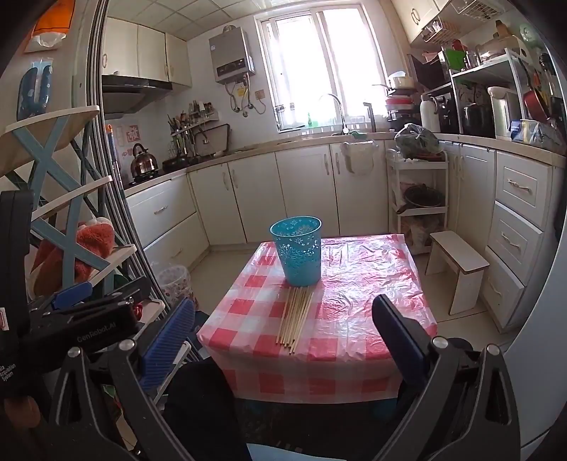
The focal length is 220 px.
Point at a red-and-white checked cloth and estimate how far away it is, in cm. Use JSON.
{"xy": [341, 360], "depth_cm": 34.4}
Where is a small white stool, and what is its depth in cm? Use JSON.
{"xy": [449, 250], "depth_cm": 81.2}
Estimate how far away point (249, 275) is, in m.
0.67
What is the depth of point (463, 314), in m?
0.74
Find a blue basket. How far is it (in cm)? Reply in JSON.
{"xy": [304, 256], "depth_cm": 53.2}
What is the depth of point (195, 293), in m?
1.37
